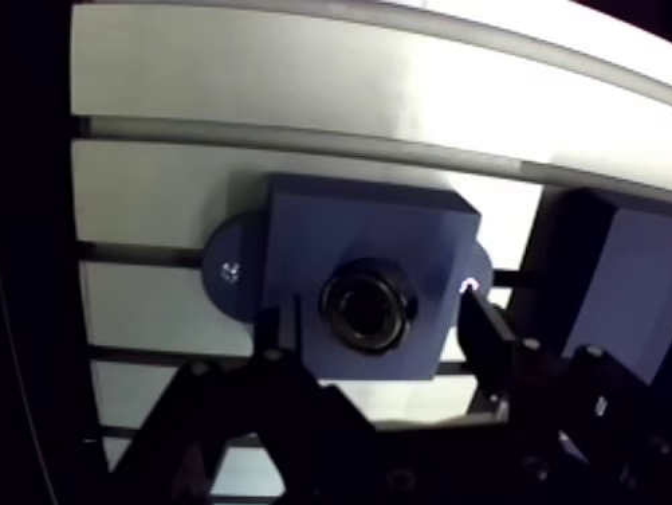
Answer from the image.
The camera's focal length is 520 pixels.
what is distance of the dark blue housing located at (364, 255) to the camera
In inches, please. Answer in JSON. -> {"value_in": 7.0}
Please compare the round metal bearing located at (368, 308) and point (126, 352) and say which is nearer to the camera. Answer in JSON. -> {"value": "round metal bearing located at (368, 308)"}
ok so point (651, 365) and point (287, 122), which one is further away from the camera in this shot
Answer in JSON. -> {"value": "point (651, 365)"}
Based on this photo, what's the distance between the round metal bearing located at (368, 308) and the dark blue housing located at (364, 255)? In inches, please. Answer in JSON. -> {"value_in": 0.7}
What's the camera depth reading for point (637, 30)? In inches, please. Answer in JSON. -> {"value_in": 7.2}
How far does the camera sit from point (290, 133)? In inches, please. Answer in JSON. -> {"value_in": 7.4}
